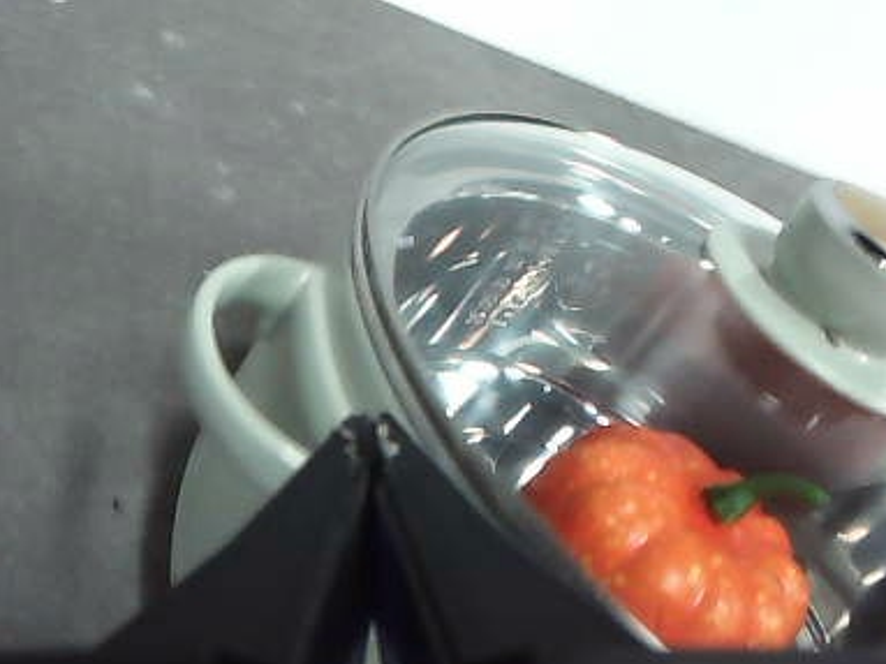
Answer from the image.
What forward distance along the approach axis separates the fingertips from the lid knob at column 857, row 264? 4 inches
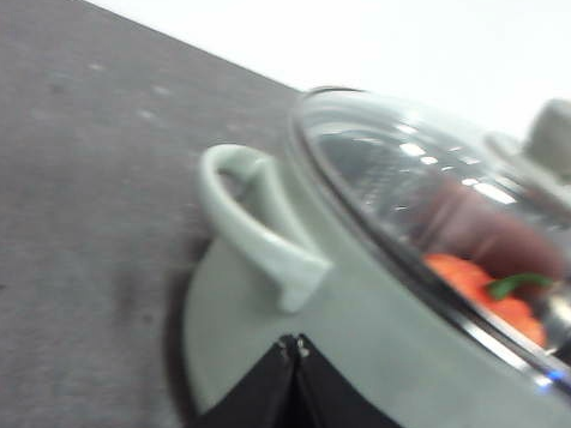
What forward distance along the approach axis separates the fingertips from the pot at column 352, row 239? 2 inches
